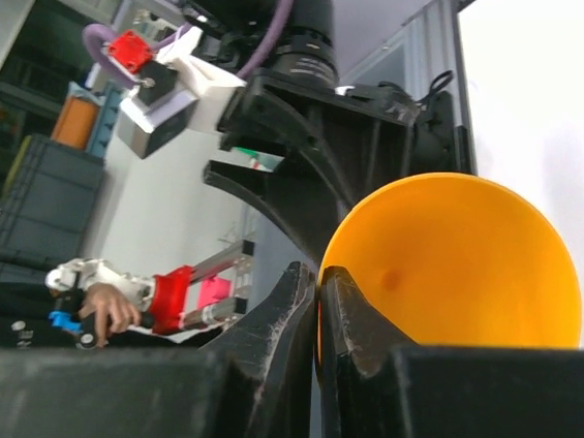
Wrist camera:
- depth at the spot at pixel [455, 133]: 0.540 meters
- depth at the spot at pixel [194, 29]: 0.329 meters
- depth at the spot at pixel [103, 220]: 2.318 meters
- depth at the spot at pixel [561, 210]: 0.408 meters
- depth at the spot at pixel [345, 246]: 0.146 meters
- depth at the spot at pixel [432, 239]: 0.158 meters
